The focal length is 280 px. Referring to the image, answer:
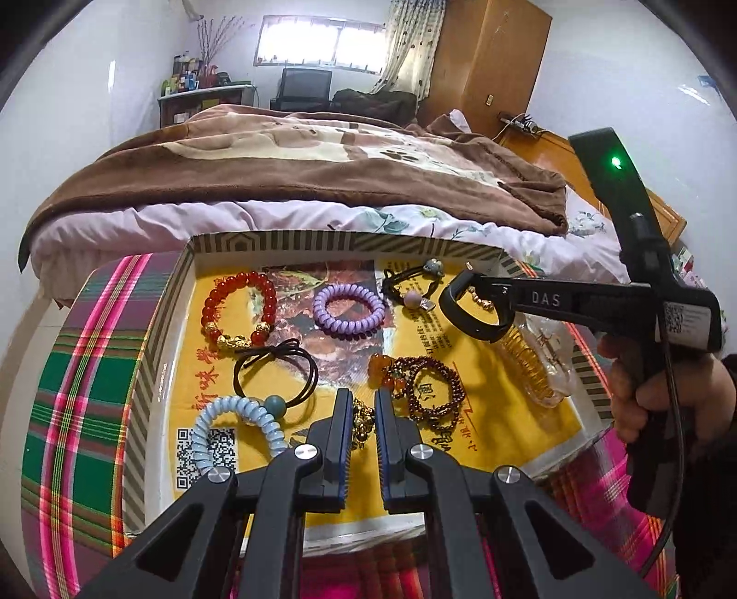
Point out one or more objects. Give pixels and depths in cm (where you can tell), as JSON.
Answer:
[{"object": "black elastic tie", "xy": [276, 373]}, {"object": "clear comb clip", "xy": [534, 363]}, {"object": "pale blue coil tie", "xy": [239, 424]}, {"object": "striped-rim tray", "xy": [276, 241], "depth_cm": 23.2}, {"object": "red bead bracelet", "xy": [239, 313]}, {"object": "brown blanket", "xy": [300, 156], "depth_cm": 63.3}]

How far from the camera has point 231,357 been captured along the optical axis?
0.171 m

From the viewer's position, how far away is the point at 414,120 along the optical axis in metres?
1.900

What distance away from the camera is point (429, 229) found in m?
0.473

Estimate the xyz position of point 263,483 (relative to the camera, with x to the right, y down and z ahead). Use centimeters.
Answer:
(-2.7, 4.2, 6.2)

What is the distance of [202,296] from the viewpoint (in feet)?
0.670

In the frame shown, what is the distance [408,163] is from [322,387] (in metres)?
0.882

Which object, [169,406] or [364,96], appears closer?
[169,406]

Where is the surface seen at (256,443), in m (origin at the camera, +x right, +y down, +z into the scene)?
(-0.060, 0.066, 0.137)

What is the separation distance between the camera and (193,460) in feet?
0.396

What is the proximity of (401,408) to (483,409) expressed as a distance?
0.062 m

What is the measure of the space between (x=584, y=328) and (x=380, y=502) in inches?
12.94

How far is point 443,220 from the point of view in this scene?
0.501 metres

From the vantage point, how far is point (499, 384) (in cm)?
19.8

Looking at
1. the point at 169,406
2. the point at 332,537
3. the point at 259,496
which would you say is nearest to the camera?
the point at 259,496

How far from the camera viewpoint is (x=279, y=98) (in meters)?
1.713

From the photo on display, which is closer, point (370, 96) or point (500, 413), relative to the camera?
point (500, 413)

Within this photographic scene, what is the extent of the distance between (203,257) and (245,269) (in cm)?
4.0
